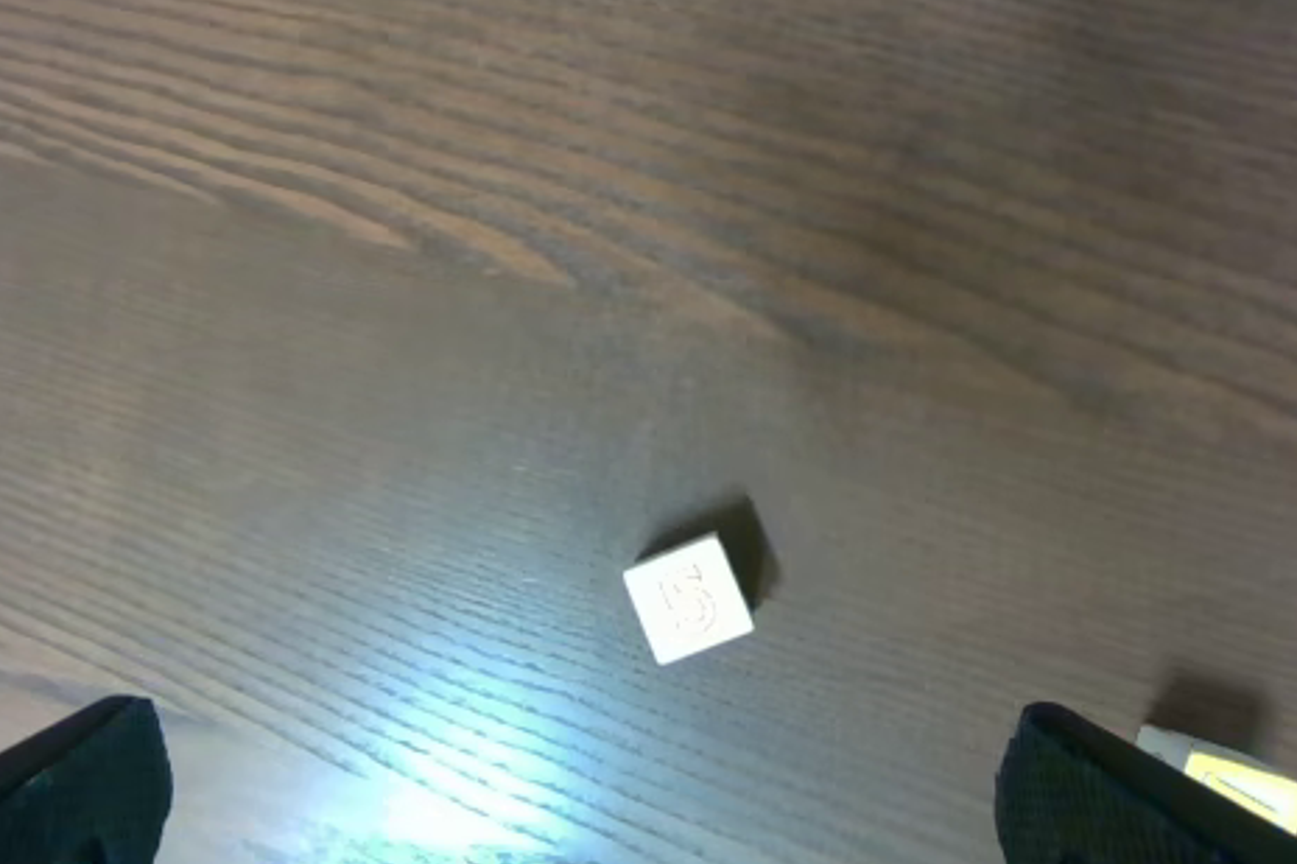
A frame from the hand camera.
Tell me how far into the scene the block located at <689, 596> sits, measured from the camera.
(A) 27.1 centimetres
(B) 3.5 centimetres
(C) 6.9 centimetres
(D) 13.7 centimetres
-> (A)
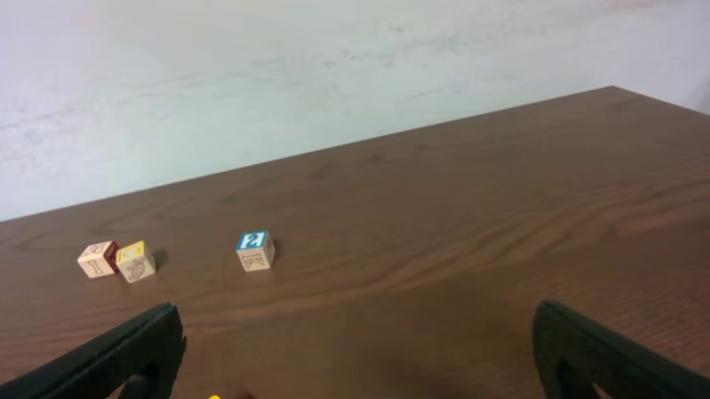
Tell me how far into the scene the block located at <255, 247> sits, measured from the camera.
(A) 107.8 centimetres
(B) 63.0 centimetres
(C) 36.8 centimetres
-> (C)
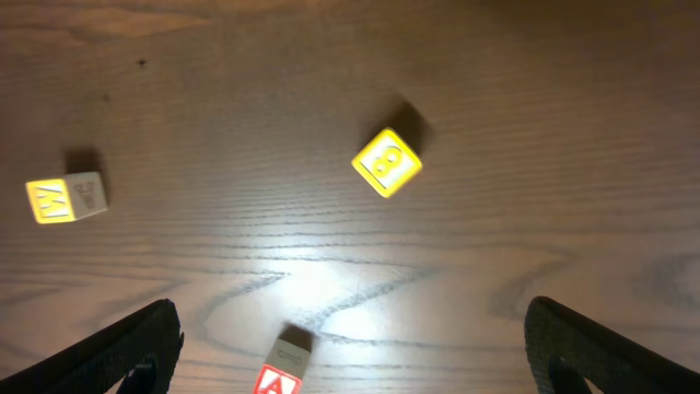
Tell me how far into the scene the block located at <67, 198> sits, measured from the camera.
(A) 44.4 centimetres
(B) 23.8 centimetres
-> (B)
